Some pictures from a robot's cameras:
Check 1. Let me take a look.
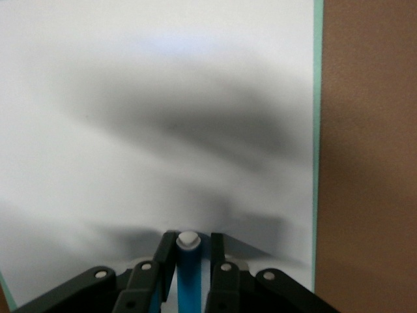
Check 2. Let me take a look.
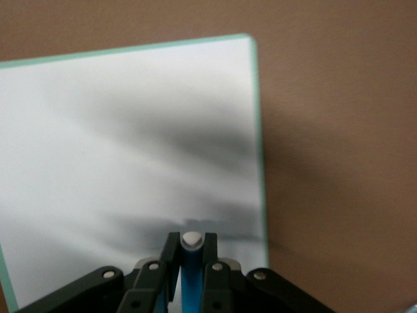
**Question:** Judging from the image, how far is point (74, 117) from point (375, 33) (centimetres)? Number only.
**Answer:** 21.2

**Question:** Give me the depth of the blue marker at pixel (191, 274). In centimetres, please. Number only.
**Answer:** 14.9

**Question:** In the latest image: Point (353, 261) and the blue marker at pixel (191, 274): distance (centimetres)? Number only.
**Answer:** 13.1

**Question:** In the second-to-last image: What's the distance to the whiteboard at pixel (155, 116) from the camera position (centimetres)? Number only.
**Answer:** 14.3

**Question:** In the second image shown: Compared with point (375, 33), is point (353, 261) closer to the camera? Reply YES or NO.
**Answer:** NO.

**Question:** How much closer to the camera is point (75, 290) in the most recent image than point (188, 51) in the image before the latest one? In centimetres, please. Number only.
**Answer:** 3.2

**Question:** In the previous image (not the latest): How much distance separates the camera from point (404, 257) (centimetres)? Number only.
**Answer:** 15.5

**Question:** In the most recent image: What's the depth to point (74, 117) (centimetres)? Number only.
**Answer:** 18.0

